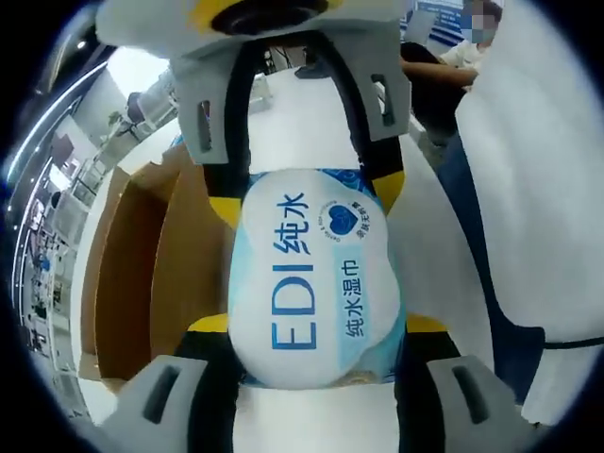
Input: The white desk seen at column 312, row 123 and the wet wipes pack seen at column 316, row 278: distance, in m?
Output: 0.28 metres
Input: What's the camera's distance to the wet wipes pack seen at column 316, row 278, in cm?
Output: 8 centimetres
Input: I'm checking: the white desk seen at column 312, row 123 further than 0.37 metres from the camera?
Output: no
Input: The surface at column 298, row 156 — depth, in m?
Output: 0.26 metres
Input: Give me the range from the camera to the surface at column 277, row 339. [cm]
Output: 7 centimetres
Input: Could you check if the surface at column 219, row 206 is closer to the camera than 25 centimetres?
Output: yes
